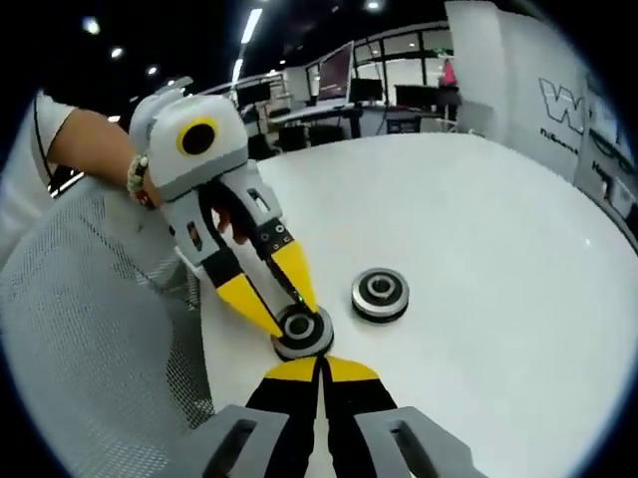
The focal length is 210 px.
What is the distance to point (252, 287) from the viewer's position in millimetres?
128

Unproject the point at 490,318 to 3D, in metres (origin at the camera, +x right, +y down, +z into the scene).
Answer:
(0.135, 0.053, 0.123)

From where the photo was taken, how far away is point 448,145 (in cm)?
48.3

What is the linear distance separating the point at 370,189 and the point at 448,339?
23.6cm

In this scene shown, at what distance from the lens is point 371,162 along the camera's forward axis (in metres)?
0.392

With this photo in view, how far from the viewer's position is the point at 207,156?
11.6 cm

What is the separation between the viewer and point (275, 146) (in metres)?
3.310

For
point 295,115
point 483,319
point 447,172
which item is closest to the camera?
point 483,319

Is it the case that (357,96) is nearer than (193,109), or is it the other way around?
(193,109)

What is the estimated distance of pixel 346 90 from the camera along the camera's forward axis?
50.2 centimetres

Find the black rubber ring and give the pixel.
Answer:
(294, 349)

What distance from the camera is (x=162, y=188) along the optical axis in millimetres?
107

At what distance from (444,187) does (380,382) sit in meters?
0.313

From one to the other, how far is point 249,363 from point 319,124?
2.714 m

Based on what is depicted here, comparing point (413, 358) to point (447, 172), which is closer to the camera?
point (413, 358)

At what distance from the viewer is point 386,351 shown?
127mm

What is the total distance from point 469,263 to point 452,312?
0.063m

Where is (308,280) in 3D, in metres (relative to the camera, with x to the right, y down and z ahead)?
(-0.009, 0.018, 0.137)
